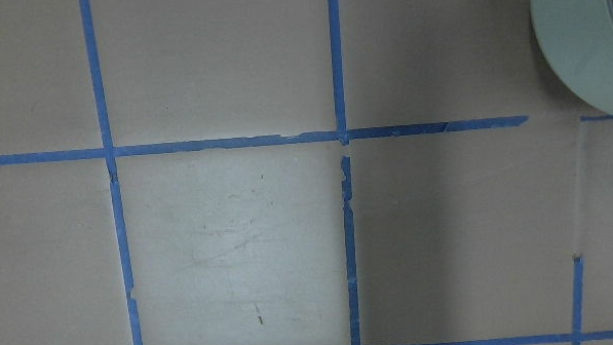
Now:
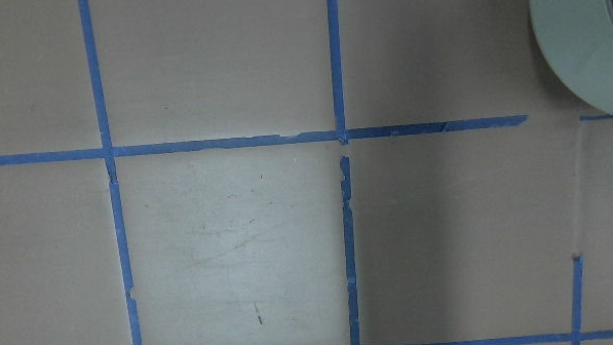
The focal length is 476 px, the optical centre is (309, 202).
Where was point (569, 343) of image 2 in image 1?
[569, 343]
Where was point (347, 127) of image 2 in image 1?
[348, 128]
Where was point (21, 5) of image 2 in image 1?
[22, 5]
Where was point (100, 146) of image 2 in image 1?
[100, 146]
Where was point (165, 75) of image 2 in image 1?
[166, 75]
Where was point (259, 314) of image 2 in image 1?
[259, 314]
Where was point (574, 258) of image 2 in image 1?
[574, 258]
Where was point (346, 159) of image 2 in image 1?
[347, 159]
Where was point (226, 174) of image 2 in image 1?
[227, 174]
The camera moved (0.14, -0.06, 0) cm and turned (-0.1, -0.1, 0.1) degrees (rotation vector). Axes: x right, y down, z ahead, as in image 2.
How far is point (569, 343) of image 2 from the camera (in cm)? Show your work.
Match in image 1: (569, 343)
Lens distortion: small
Without the rotation = (569, 343) rotated by (0.1, 0.1, -0.1) degrees = (570, 342)
Disparity in x = 570 - 569 = 1 px, too small to triangulate
Estimated depth ≈ 52.2 cm
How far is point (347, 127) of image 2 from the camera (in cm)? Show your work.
Match in image 1: (348, 128)
Lens distortion: small
Without the rotation = (348, 128) rotated by (0.1, 0.1, -0.1) degrees = (349, 127)
Disparity in x = 349 - 347 = 2 px, too small to triangulate
Estimated depth ≈ 47.9 cm
